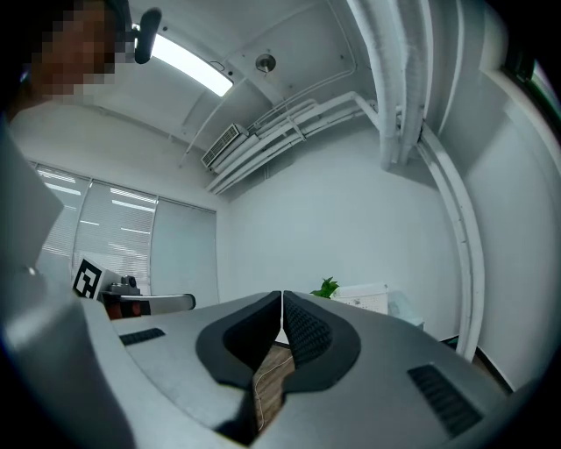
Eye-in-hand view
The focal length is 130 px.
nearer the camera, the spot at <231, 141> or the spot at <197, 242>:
spot at <231, 141>
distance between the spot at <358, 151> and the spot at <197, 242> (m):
2.67
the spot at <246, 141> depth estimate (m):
1.60
